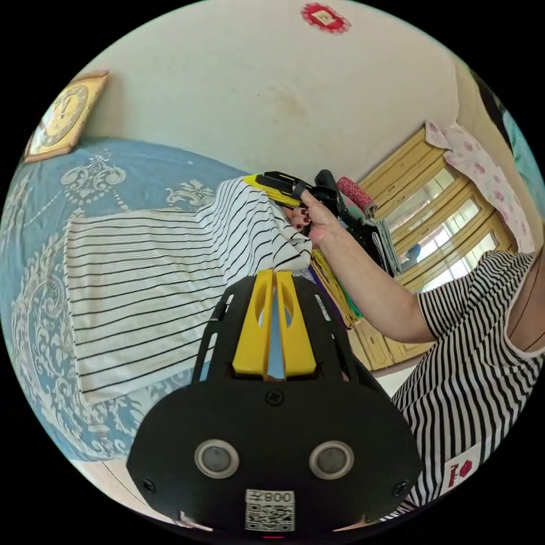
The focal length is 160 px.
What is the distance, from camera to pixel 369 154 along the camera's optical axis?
138.0cm

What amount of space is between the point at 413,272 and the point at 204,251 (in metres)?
2.261

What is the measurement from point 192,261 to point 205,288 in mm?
91

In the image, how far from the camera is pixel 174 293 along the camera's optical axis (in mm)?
364

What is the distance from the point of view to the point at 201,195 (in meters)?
0.639

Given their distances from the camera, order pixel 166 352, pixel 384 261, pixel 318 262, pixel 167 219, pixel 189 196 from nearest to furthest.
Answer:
pixel 166 352 < pixel 167 219 < pixel 189 196 < pixel 318 262 < pixel 384 261

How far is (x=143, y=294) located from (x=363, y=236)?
1503 mm

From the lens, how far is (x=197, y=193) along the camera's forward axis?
0.624 m

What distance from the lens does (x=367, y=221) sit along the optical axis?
1.231m

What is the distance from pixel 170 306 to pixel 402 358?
2.762m

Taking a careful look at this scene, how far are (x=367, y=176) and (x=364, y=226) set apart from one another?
121.7 centimetres

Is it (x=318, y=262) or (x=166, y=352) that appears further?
(x=318, y=262)

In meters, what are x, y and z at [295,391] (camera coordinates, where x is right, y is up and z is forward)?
(0.008, -0.042, 0.049)

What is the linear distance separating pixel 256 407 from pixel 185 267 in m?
0.456

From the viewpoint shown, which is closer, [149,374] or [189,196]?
[149,374]

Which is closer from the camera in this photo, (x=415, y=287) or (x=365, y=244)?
(x=365, y=244)

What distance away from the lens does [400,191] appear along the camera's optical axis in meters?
1.459

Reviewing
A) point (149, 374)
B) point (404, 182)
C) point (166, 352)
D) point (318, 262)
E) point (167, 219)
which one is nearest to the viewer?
point (149, 374)

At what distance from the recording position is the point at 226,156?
36.76 inches

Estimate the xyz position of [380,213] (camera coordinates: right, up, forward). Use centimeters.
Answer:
(137.6, 81.6, 170.3)

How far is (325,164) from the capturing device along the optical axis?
1.352 meters

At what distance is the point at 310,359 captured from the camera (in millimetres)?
64

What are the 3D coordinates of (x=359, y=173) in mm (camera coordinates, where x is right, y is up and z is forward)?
(1134, 1366, 1666)
